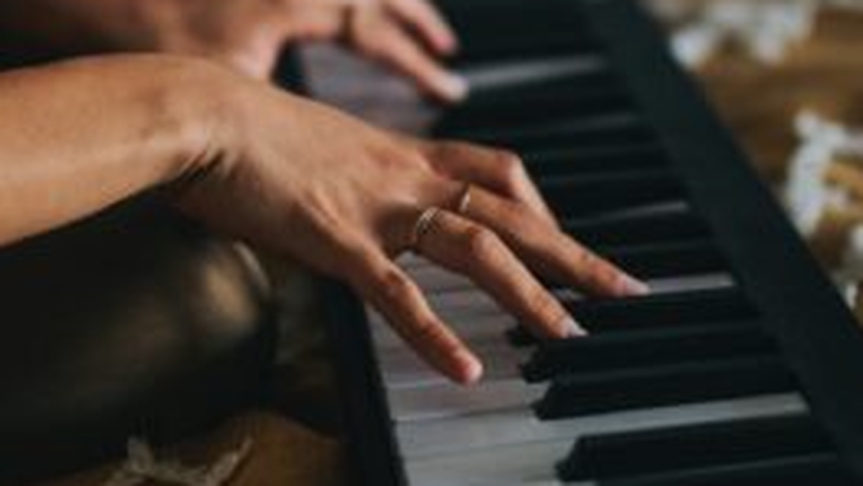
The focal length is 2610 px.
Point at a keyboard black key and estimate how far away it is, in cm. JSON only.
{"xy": [694, 448], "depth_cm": 97.2}
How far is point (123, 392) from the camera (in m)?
1.065
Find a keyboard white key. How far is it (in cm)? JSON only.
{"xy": [575, 428], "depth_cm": 99.1}
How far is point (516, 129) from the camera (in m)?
1.217
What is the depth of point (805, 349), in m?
1.027
